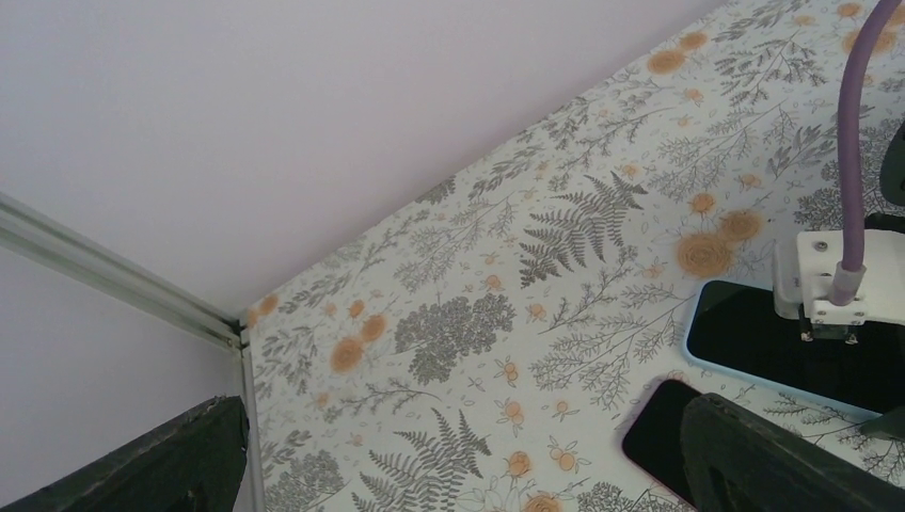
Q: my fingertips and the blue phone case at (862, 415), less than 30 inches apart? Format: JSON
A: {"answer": true}
